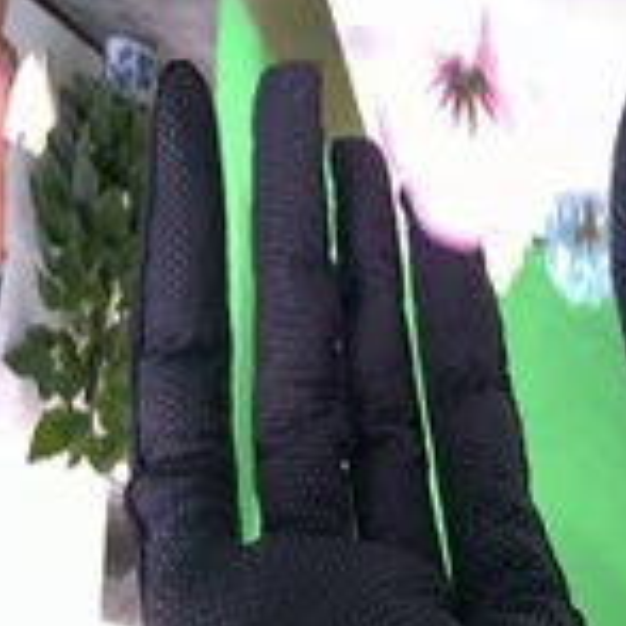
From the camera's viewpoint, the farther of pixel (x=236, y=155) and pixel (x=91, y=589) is pixel (x=91, y=589).
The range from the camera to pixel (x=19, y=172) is 2.9 m.
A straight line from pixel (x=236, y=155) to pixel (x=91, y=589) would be 3.0 m long.
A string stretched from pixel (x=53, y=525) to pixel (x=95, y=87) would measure 1.6 m.
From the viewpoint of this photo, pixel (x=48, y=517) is 3.2 m away.
